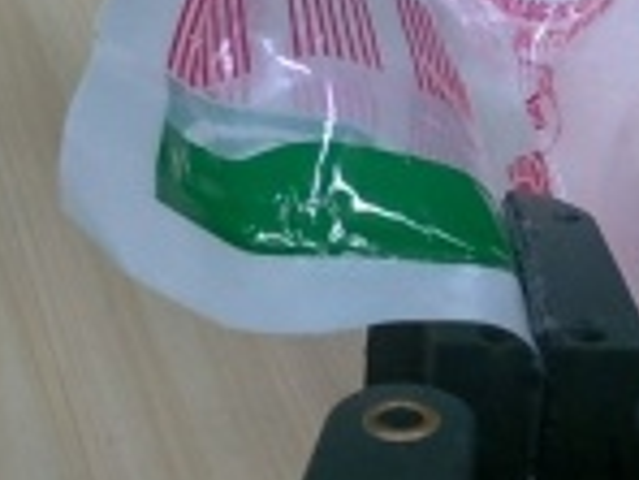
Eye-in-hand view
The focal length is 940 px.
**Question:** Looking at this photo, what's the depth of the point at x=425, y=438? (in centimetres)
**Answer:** 7.2 centimetres

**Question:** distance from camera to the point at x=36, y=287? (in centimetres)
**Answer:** 28.7 centimetres

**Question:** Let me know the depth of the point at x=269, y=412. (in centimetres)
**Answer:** 26.5 centimetres

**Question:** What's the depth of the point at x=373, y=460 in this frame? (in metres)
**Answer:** 0.070 metres

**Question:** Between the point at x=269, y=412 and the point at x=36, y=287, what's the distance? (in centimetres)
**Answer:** 8.0 centimetres

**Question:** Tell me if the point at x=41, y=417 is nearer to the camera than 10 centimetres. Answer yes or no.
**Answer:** No

